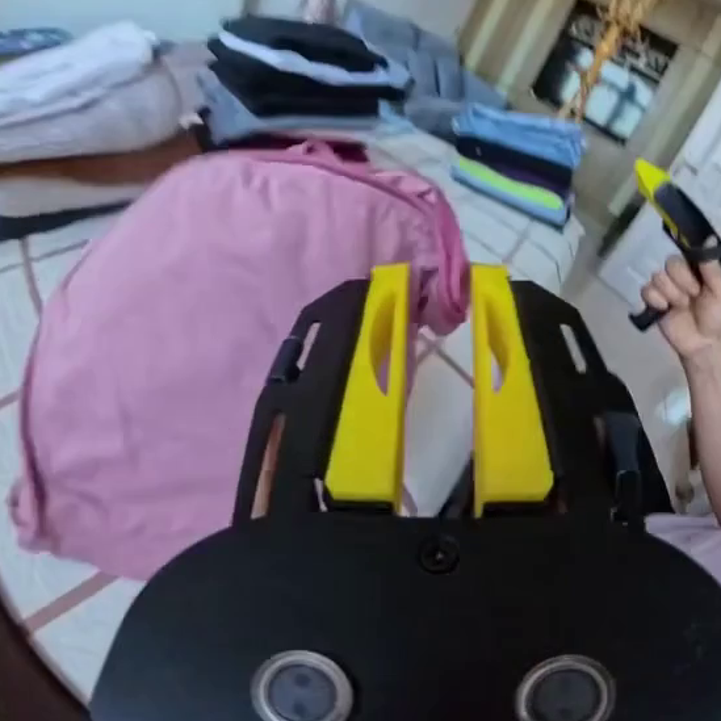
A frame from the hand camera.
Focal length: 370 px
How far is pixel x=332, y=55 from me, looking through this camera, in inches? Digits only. 22.0
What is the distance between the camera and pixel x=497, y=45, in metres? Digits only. 2.684
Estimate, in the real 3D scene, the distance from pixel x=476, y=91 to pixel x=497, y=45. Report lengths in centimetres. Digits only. 81.3
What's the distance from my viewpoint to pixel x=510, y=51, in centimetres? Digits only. 264.5
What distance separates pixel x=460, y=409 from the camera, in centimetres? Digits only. 48.5
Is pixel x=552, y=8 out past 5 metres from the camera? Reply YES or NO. NO
